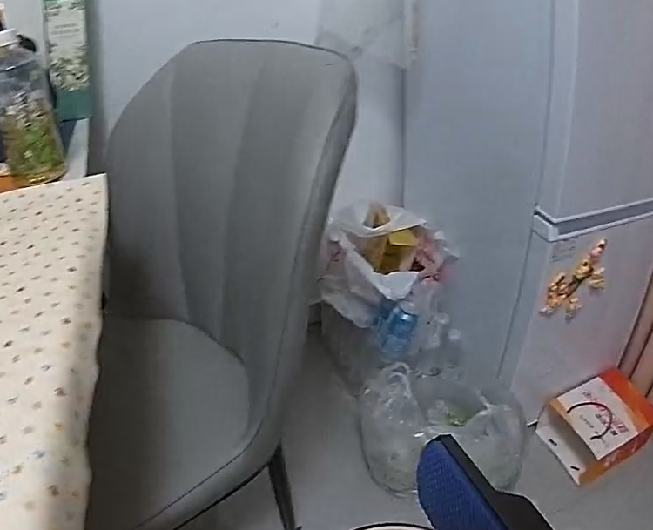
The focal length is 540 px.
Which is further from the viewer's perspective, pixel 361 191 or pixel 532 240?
pixel 361 191

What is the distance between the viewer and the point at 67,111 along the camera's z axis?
3.159ft

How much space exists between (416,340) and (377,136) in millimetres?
513

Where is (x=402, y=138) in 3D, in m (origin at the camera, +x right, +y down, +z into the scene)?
(0.200, -0.315, 1.323)

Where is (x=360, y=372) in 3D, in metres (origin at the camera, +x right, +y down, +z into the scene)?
(0.086, 0.251, 1.257)

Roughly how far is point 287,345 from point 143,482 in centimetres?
25.7

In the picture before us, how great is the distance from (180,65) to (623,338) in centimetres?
120.2

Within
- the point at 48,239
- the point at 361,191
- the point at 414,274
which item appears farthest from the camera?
the point at 361,191

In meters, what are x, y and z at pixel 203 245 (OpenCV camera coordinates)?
(-0.192, -0.030, 0.822)

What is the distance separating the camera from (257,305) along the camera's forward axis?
2.317 feet

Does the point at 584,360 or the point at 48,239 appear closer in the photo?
the point at 48,239

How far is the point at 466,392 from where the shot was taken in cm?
100.7

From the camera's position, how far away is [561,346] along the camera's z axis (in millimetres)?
1104

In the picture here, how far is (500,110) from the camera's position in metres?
0.959

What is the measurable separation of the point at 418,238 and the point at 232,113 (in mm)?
663

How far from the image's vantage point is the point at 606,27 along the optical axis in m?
0.742

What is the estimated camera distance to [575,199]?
2.928 ft

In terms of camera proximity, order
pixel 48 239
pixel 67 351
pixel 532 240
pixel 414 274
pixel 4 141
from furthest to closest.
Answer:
pixel 414 274, pixel 532 240, pixel 4 141, pixel 48 239, pixel 67 351

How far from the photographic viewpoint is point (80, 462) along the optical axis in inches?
12.90

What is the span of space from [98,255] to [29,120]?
26.7 cm

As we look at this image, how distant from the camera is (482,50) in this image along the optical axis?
0.946 metres

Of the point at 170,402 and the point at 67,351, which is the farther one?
the point at 170,402

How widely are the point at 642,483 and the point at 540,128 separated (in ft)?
2.901
